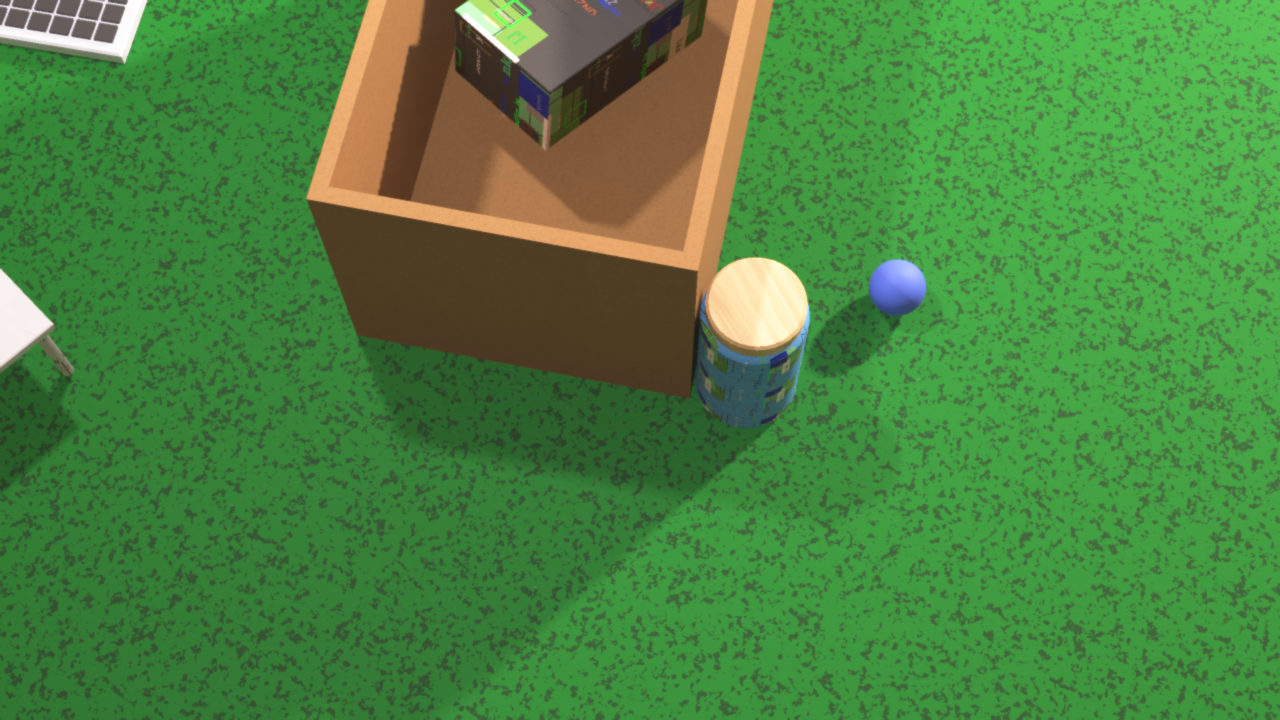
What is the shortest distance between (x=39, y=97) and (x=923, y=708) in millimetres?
850

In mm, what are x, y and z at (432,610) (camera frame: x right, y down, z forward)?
(-149, 180, 1273)

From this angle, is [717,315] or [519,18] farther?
[519,18]

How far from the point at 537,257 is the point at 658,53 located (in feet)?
0.875

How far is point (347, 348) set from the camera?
1.354 m

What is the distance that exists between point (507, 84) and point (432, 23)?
10.1cm

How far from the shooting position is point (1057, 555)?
128.8 centimetres

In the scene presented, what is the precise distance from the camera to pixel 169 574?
128.4 centimetres

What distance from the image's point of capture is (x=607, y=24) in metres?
1.300

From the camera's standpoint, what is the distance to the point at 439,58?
1.408m

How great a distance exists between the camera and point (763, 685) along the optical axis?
4.105 ft

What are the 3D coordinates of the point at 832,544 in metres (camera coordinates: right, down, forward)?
(0.140, 0.135, 1.292)

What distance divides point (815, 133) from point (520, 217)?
0.248 meters

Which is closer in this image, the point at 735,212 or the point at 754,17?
the point at 754,17

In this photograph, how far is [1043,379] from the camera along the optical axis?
4.403 ft

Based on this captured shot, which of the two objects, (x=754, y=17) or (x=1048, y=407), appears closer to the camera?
(x=754, y=17)

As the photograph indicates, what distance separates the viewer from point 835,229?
1.393 metres
